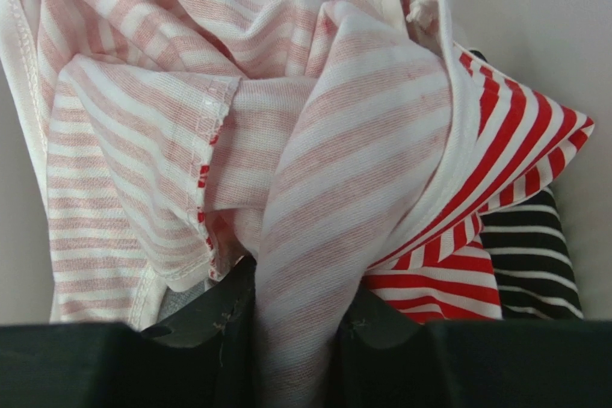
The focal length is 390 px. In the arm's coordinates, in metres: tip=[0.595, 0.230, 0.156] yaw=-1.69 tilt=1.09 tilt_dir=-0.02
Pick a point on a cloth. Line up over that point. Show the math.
Cloth: at (253, 127)
Where the gripper would land: (293, 259)
Error right in the image ≈ 0.002 m
Error up in the image ≈ 0.029 m
Image right, in the arm's axes = (cos(yaw), sin(yaw)) = (cos(-1.69), sin(-1.69)) = (-0.119, -0.993)
Image up, in the arm's axes = (-sin(yaw), cos(yaw)) = (0.993, -0.119)
Move = error right × image right + error up × image up = 0.002 × (-0.119, -0.993) + 0.029 × (0.993, -0.119) = (0.029, -0.005) m
Target = tip + move = (0.595, 0.230) + (0.029, -0.005) = (0.624, 0.225) m
Length of the move = √(0.029² + (-0.005)²) = 0.029 m
Lined up already (within 0.02 m)? 0.029 ≥ 0.02, so no
